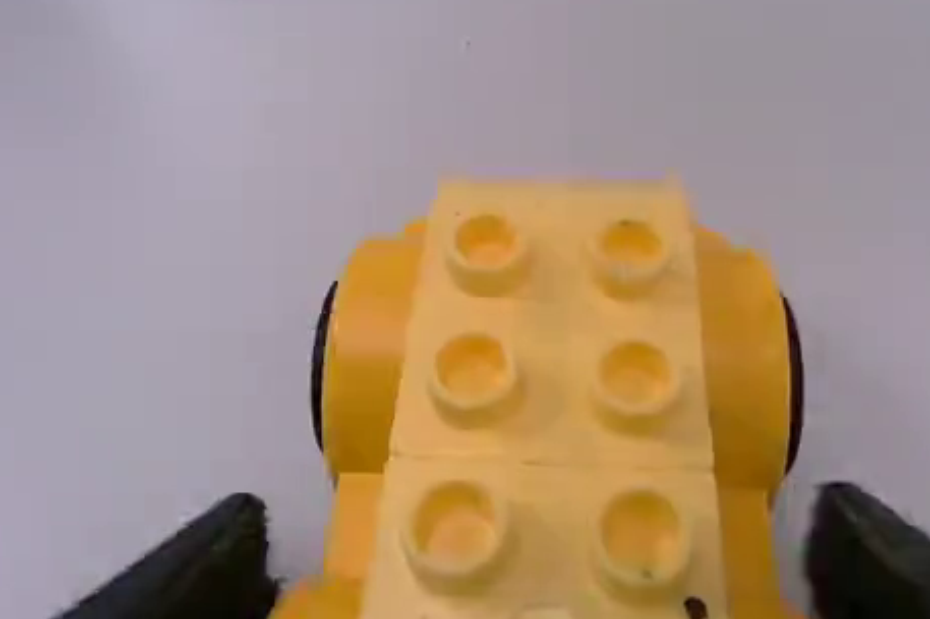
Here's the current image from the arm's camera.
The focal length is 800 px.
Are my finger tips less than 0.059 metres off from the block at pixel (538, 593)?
Yes

